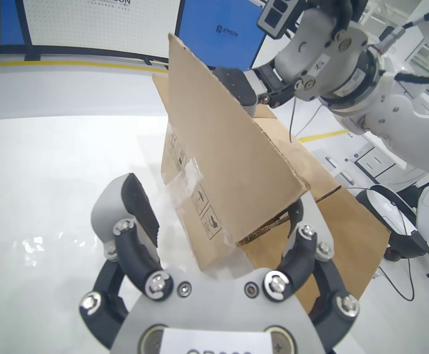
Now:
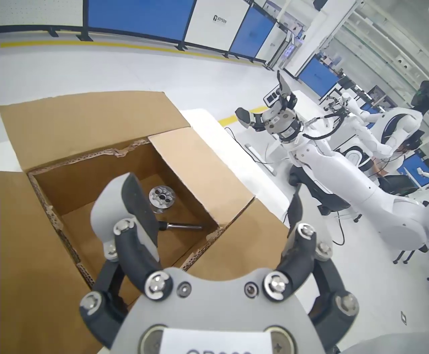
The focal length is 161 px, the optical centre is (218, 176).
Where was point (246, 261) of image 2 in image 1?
[344, 232]
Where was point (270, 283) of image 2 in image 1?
on the gripper
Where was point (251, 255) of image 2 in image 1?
[348, 229]
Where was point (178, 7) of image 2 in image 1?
[247, 45]
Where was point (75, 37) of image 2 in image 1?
[164, 68]
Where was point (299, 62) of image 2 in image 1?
hidden
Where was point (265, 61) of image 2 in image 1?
hidden
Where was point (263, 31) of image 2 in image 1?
hidden
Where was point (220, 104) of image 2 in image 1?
hidden
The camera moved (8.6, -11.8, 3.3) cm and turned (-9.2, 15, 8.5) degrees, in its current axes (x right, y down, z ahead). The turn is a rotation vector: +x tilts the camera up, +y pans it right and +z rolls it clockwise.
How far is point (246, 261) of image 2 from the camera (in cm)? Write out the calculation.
Match in image 1: (344, 232)
Lens distortion: too large to triangulate
Estimated depth: about 25.4 cm
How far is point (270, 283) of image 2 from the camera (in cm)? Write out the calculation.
Match in image 1: it moves with the camera, so can't triangulate
Estimated depth: about 5.5 cm
